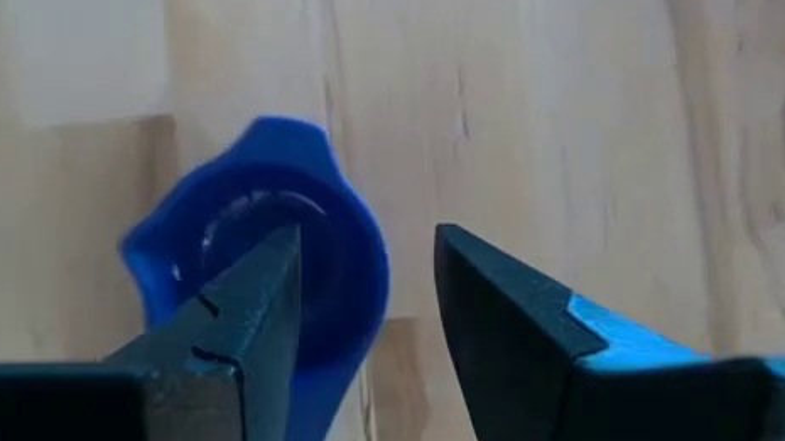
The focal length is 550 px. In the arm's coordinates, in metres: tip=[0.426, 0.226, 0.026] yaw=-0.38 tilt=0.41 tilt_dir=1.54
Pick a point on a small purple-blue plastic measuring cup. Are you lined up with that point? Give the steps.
Small purple-blue plastic measuring cup: pixel (343, 261)
Spot straight below the gripper: (377, 242)
Gap right in the picture ~ -0.008 m
Gap up in the picture ~ -0.005 m
Picture right, in the arm's axes = (cos(yaw), sin(yaw)) = (cos(-0.38), sin(-0.38)) = (0.929, -0.371)
Picture up, in the arm's axes = (-sin(yaw), cos(yaw)) = (0.371, 0.929)
Move = gap right * picture right + gap up * picture up = -0.008 * (0.929, -0.371) + (-0.005) * (0.371, 0.929) = (-0.009, -0.002) m
New position = tip + move = (0.426, 0.226) + (-0.009, -0.002) = (0.417, 0.224) m
Distance to move = sqrt((-0.009)**2 + (-0.002)**2) = 0.009 m
Lined up (within 0.02 m)? 0.009 < 0.02, so yes
